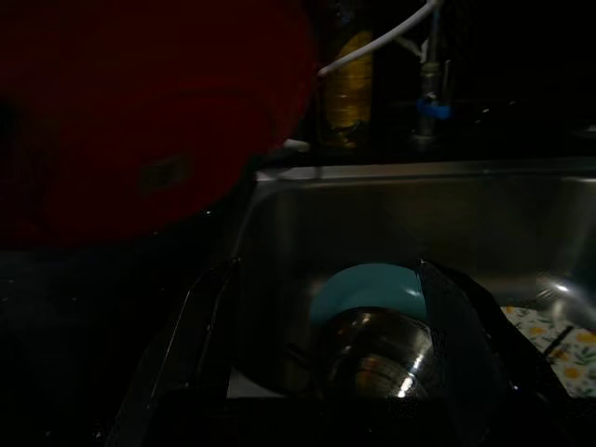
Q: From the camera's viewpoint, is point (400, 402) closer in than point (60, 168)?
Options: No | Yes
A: Yes
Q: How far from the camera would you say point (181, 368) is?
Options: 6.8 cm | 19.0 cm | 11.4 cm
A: 6.8 cm
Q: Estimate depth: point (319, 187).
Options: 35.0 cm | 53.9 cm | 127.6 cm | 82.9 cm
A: 53.9 cm
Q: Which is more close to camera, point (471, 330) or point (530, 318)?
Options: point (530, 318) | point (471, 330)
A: point (471, 330)
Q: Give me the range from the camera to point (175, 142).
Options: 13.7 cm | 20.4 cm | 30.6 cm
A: 20.4 cm
